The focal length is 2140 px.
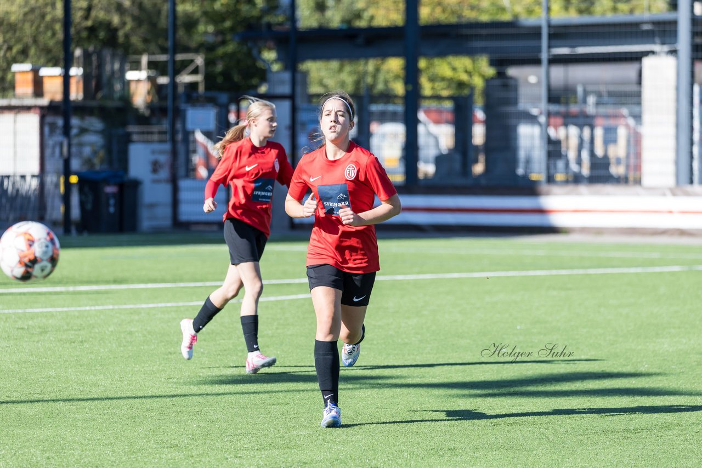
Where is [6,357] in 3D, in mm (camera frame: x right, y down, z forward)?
(-2638, 942, 16359)

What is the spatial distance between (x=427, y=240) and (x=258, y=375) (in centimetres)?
2887

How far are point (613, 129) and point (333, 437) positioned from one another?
40.0m

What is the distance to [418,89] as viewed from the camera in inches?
1997

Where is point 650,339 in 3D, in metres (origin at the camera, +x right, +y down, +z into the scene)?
(2.64, 0.93, 18.86)

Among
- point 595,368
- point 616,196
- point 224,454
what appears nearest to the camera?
point 224,454

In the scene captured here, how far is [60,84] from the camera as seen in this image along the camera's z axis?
6094 cm

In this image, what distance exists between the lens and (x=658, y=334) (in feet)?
63.9

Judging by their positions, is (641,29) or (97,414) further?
(641,29)

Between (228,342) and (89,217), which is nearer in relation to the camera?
(228,342)

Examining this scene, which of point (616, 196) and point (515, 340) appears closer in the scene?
point (515, 340)

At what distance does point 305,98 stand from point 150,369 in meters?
45.8

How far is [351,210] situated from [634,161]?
36428mm

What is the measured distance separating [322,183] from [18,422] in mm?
2240

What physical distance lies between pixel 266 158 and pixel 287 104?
34.9 m

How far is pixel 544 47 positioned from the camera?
159ft

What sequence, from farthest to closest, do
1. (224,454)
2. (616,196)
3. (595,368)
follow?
(616,196)
(595,368)
(224,454)

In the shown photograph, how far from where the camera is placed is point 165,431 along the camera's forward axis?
38.3 feet

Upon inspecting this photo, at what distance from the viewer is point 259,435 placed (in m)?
11.5

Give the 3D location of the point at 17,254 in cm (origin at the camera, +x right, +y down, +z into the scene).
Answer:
(-305, 18, 1953)

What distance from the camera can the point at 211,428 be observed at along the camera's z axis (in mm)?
11836

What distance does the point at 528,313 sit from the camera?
870 inches

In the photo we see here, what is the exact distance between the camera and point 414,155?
166 ft
